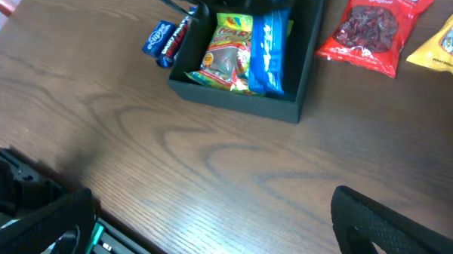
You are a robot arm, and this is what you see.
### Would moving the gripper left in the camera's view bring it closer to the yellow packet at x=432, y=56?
no

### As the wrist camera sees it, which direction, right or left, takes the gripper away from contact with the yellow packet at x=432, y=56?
left

